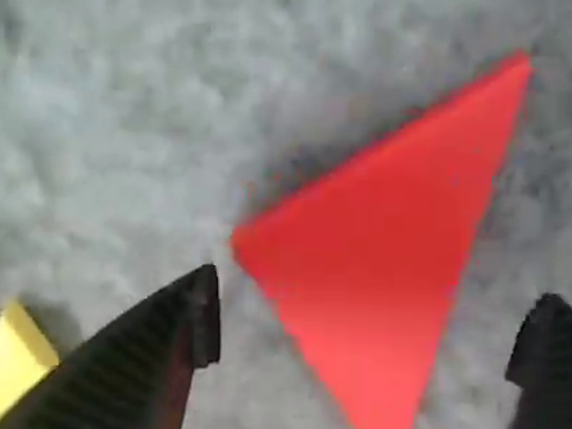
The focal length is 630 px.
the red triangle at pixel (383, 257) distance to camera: 131 mm
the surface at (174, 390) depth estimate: 103 mm
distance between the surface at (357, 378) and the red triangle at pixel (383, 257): 29 mm
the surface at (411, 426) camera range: 155 mm
